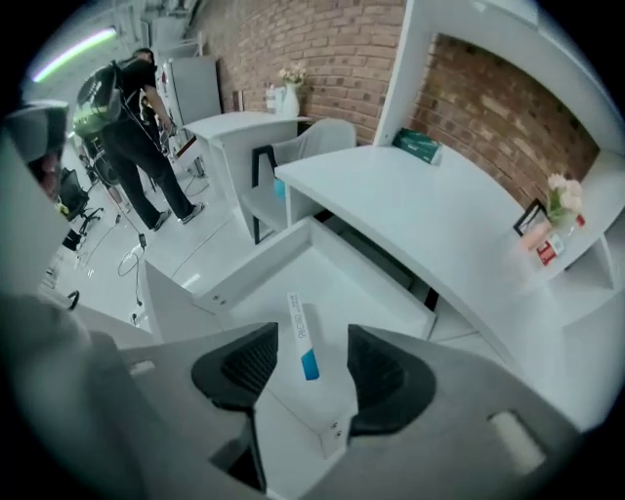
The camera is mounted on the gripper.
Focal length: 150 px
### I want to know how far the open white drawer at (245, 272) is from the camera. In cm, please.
27.6 centimeters.

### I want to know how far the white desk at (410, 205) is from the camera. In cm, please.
20.3 centimeters.

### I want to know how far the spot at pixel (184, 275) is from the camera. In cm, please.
86.7 centimeters.

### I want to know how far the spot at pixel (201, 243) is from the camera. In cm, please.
103.0 centimeters.

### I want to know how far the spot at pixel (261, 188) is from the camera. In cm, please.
73.2 centimeters.

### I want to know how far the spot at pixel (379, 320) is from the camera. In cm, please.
28.3 centimeters.

